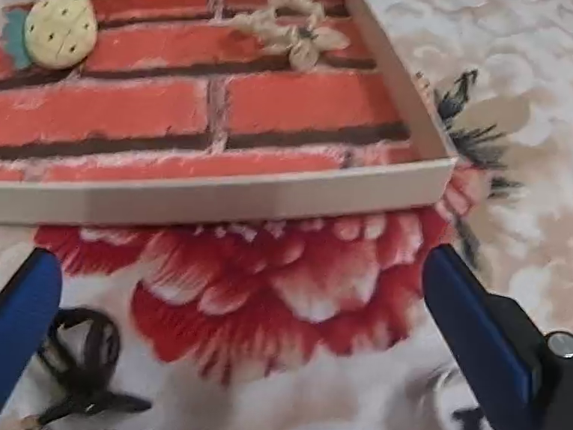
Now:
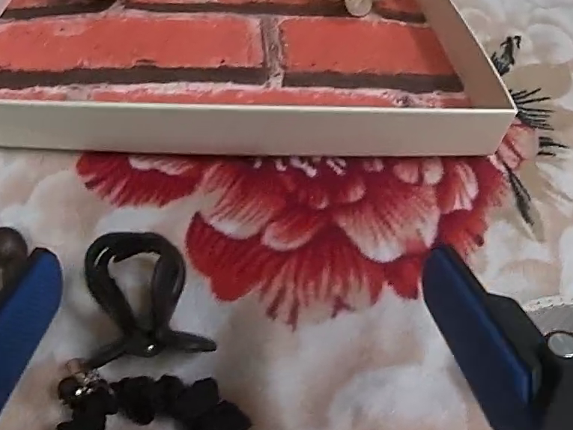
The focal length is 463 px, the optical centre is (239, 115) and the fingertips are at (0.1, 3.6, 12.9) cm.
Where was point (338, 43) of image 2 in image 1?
[283, 100]
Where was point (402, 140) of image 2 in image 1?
[340, 200]
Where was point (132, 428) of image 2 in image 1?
out of view
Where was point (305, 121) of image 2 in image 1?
[242, 188]
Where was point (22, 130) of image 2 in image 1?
out of view
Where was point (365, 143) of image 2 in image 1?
[303, 205]
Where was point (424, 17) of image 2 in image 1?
[374, 62]
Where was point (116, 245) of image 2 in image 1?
[64, 314]
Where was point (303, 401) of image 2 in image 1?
out of view
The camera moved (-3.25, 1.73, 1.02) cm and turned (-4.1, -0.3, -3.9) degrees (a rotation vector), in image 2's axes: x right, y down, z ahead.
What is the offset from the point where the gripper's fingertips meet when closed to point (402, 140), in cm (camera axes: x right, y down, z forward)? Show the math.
In image 1: (340, 200)
Lens distortion: too large to triangulate
Depth by eye ≈ 22.0 cm
Right of the camera ≈ 8.1 cm
Down from the camera ≈ 1.3 cm
From the fingertips = (right, down, depth) - fingertips = (8.1, 1.3, 22.0) - (0.1, 3.6, 12.9) = (8.0, -2.3, 9.1) cm
Between the fingers? no
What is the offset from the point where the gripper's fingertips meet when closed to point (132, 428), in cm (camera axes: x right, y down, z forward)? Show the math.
In image 1: out of view, so can't triangulate
Depth by eye ≈ 13.5 cm
Right of the camera ≈ -3.9 cm
Down from the camera ≈ 11.3 cm
From the fingertips = (right, down, depth) - fingertips = (-3.9, 11.3, 13.5) - (0.1, 3.6, 12.9) = (-4.0, 7.7, 0.6) cm
Between the fingers? no
